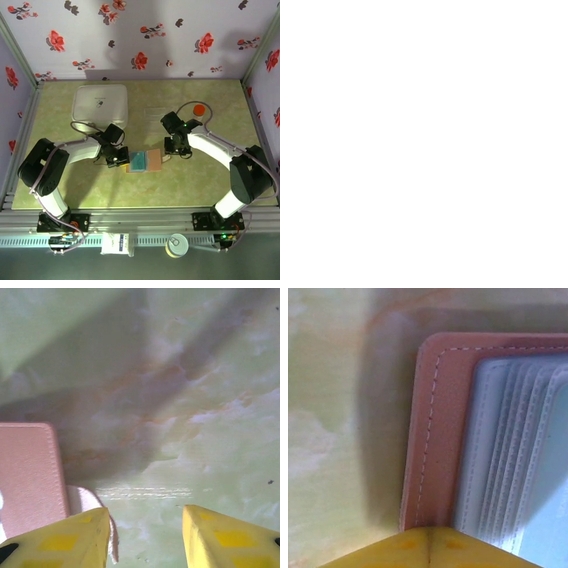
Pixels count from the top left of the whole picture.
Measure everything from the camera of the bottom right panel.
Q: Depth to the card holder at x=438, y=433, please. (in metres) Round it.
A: Approximately 0.08 metres
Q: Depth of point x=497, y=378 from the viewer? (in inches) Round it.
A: Approximately 3 inches
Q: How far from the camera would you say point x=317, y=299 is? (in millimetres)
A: Approximately 59 millimetres
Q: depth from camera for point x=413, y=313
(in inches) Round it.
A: Approximately 3 inches
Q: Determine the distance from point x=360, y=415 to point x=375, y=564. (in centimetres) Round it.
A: Approximately 3 centimetres
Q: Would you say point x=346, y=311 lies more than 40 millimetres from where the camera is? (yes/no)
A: Yes
